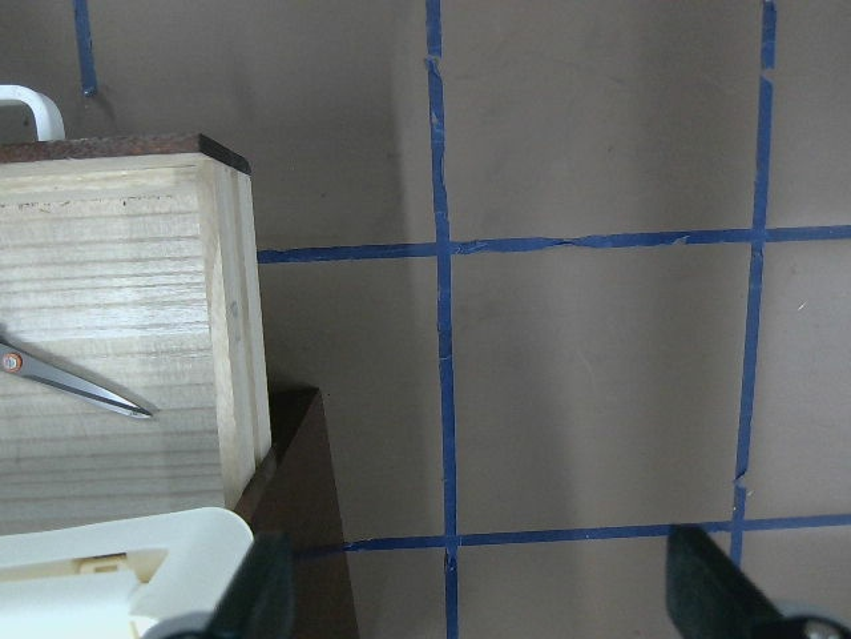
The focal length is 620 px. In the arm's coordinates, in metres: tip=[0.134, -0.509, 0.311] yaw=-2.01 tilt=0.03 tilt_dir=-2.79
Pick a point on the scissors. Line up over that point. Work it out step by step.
Scissors: pixel (16, 362)
Going straight down, the gripper lands at: (435, 340)
Offset right in the image ~ -0.238 m
Offset up in the image ~ 0.013 m, ignoring height (the point only appears below the landing spot because of the viewpoint)
Image right, in the arm's axes = (cos(yaw), sin(yaw)) = (cos(-2.01), sin(-2.01)) = (-0.425, -0.905)
Image up, in the arm's axes = (-sin(yaw), cos(yaw)) = (0.905, -0.425)
Move = offset right * image right + offset up * image up = -0.238 * (-0.425, -0.905) + 0.013 * (0.905, -0.425) = (0.113, 0.210) m
Goal = tip + move = (0.134, -0.509) + (0.113, 0.210) = (0.247, -0.299) m
Distance to move = sqrt(0.113**2 + 0.210**2) = 0.238 m
Already lined up (within 0.02 m)? 0.238 >= 0.02, so no
